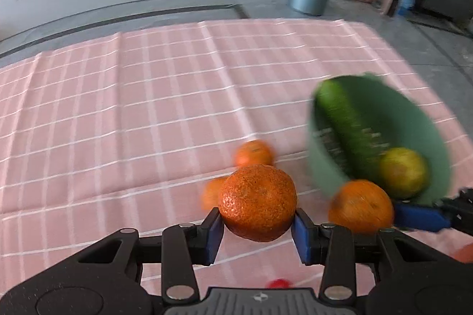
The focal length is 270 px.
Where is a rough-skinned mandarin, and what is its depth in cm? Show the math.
Location: (258, 202)
Edge pixels: (218, 198), (296, 207)
Size in the image = sqrt((296 - 218)^2 + (207 - 198)^2) = 79 px
Physical size ≈ 4.0 cm
Distance = focal length * physical size / size in the image = 270 * 4.0 / 79 = 13.7 cm
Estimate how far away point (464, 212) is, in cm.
13.3
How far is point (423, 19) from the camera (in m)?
2.123
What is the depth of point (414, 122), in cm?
33.0
